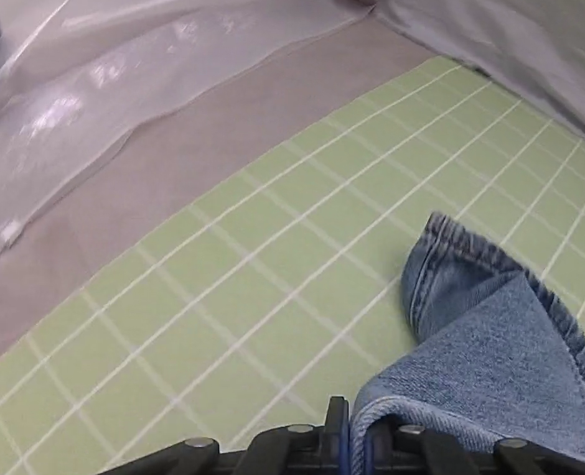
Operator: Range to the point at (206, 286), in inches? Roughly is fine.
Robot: 11 in
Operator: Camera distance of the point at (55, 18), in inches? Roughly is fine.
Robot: 15 in
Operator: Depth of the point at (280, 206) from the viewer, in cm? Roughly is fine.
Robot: 32 cm
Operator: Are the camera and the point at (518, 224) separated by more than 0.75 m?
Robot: No
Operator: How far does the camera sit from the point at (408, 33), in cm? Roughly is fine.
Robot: 49 cm
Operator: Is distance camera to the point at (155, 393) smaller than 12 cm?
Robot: No
